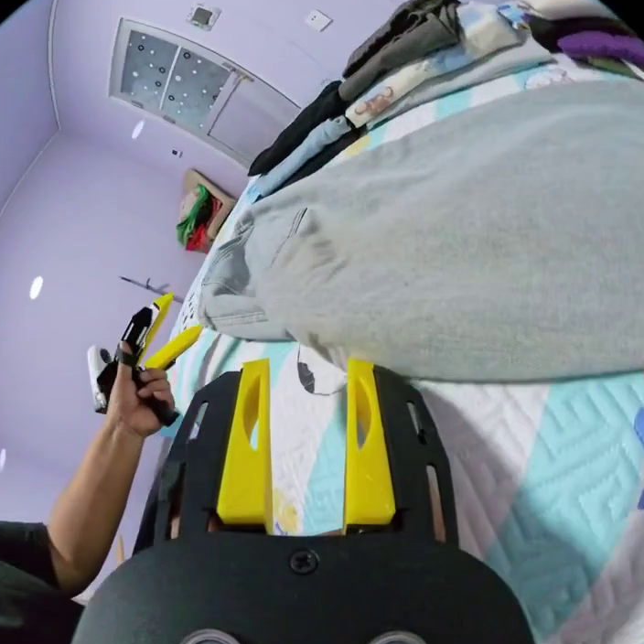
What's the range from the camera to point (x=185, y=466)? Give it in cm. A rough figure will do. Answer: 6 cm
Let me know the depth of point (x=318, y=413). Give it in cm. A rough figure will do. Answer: 19 cm
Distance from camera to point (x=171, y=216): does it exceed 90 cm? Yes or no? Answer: Yes
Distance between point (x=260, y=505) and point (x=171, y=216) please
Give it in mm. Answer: 2613 mm
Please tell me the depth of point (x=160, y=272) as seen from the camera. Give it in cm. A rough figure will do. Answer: 199 cm
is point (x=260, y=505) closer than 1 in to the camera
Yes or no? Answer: No
